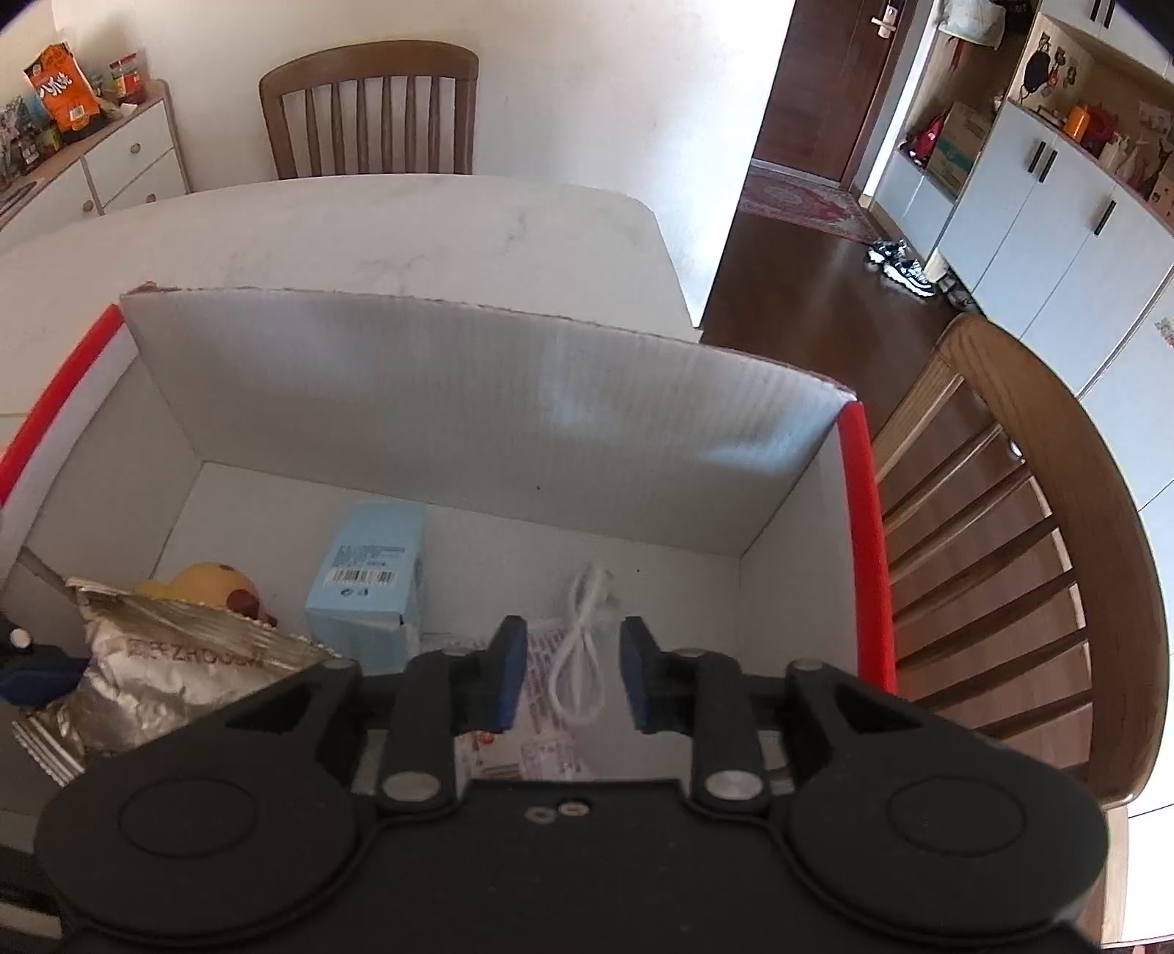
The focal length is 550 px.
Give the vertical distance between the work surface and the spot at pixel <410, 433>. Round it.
2in

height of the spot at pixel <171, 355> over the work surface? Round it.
3in

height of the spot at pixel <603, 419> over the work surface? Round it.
3in

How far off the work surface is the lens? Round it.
8in

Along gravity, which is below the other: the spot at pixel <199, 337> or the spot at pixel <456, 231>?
The spot at pixel <456, 231>

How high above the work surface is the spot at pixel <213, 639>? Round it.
3in

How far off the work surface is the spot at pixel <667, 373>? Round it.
4in

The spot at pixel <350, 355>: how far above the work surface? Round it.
3in

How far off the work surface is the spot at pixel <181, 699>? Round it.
3in

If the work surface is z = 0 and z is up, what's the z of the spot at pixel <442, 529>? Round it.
0in

